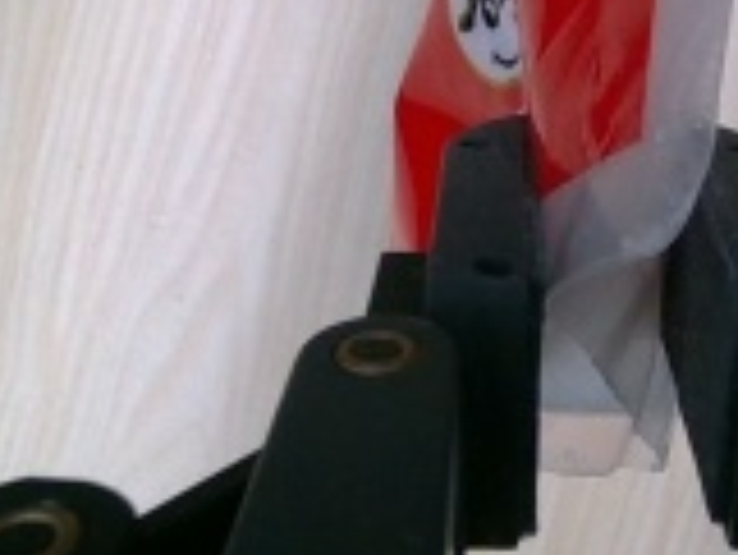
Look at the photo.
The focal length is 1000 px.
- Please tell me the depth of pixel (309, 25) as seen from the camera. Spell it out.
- Thirty-six centimetres
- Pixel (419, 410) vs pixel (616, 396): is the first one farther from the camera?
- No
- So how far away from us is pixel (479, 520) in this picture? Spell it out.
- Nine centimetres
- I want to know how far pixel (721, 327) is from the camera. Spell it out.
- Eight centimetres
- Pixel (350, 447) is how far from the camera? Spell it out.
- Seven centimetres
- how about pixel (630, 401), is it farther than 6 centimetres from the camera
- Yes
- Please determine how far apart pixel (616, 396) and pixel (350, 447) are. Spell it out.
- Five centimetres
